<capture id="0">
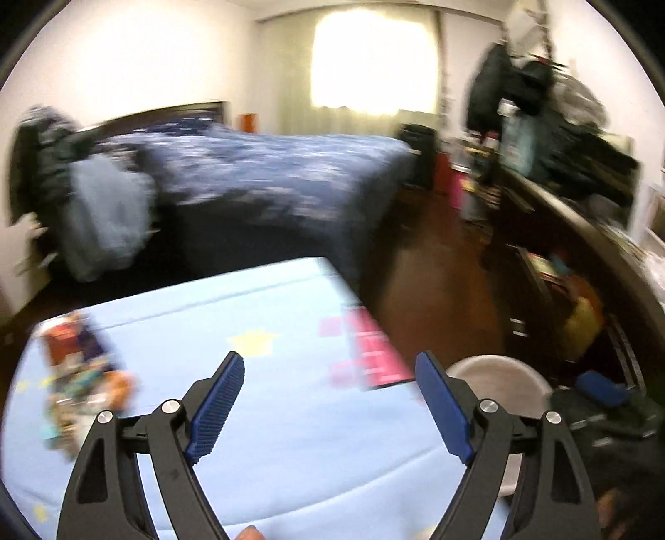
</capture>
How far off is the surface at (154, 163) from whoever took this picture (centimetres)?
62.8 centimetres
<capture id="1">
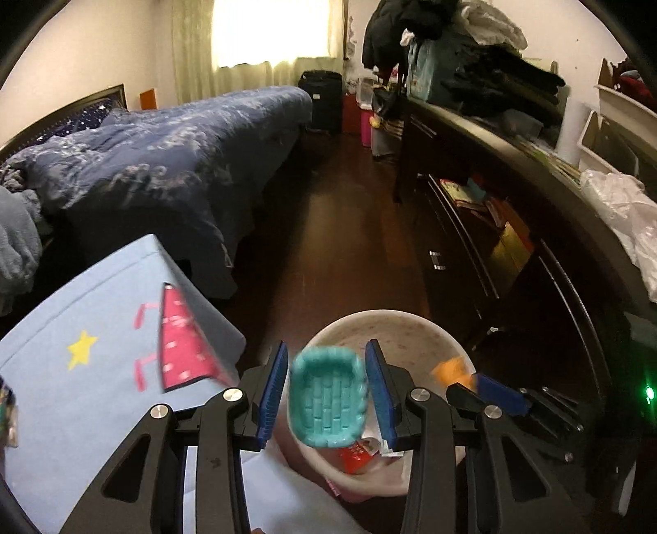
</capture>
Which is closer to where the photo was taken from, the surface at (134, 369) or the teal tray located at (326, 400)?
the teal tray located at (326, 400)
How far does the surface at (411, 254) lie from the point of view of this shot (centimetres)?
105.0 centimetres
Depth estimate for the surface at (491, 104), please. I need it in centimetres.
38.7 centimetres
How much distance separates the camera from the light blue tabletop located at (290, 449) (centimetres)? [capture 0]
17.1 centimetres
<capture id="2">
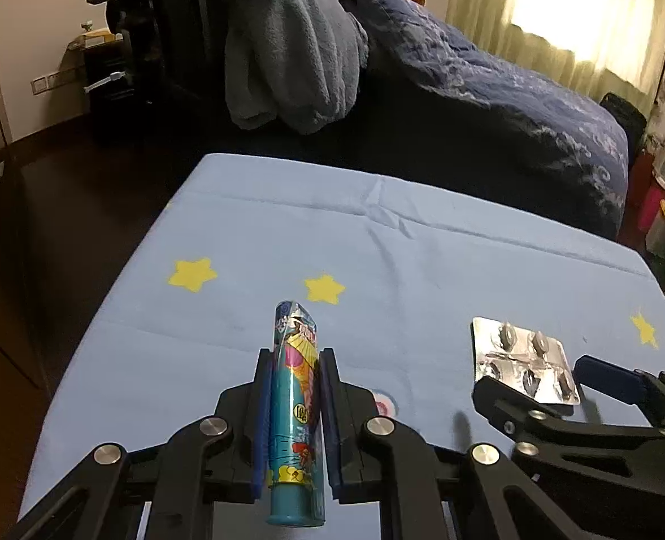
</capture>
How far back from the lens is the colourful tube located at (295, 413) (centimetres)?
9.6 centimetres
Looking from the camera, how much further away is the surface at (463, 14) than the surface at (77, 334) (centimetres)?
184.4 centimetres
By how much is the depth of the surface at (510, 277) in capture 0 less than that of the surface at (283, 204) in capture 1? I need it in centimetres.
40.9 centimetres
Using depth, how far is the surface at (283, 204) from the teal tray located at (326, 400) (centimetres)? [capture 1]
129.9 centimetres
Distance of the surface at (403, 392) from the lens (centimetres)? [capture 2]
16.4 centimetres
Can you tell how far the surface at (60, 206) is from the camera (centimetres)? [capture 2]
99.6 centimetres
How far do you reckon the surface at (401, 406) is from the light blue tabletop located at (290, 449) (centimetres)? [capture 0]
10.2 centimetres
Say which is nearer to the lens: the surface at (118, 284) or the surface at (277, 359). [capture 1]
the surface at (277, 359)
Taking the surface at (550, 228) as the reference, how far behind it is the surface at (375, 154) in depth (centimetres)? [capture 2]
48.3 centimetres
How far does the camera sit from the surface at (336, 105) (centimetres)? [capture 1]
214.5 centimetres
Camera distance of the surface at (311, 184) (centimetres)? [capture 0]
57.6 centimetres
